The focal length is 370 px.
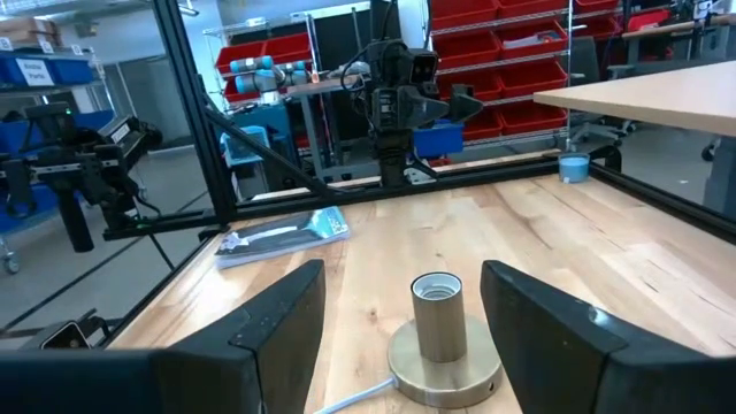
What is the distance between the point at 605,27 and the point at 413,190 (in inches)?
140.91

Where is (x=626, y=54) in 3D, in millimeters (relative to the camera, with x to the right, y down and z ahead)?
(2297, -1392, 3319)

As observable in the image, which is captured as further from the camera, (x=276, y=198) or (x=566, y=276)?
(x=276, y=198)

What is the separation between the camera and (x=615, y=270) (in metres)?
0.400

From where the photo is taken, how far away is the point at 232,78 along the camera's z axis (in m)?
2.721

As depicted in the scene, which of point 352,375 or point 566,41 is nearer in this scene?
point 352,375

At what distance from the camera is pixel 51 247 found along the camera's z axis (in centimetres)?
323.8

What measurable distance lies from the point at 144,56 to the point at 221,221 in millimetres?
4773

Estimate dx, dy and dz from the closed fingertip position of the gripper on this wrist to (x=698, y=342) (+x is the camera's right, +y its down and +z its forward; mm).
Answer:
(241, 83, 175)

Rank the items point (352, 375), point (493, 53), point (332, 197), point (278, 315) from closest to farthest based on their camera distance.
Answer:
point (278, 315) → point (352, 375) → point (332, 197) → point (493, 53)

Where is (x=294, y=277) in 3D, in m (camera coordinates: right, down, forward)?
(-0.018, 0.016, 0.090)

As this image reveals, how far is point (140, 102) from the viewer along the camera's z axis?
4582 mm

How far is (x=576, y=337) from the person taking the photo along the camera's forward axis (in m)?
0.065

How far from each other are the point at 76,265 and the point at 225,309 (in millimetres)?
3057

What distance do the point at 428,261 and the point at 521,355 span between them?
410mm

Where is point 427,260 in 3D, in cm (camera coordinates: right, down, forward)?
(7.5, 6.7, 49.1)

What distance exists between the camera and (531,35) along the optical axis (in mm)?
2983

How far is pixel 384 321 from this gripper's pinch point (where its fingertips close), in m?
0.293

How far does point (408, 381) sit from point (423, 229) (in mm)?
317

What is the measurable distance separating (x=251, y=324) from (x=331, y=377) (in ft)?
0.938

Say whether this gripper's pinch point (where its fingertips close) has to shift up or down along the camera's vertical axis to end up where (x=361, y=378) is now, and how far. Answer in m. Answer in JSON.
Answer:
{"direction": "down", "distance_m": 0.125}

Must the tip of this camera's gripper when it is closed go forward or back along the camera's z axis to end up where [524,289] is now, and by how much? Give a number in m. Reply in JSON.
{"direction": "back", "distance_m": 0.024}

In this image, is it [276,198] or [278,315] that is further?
[276,198]

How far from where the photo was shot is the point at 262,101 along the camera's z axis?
262.8 cm

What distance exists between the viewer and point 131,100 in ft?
14.912

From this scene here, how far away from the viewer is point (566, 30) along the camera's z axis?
117.21 inches

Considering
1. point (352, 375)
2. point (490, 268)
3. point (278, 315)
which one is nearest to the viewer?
point (278, 315)
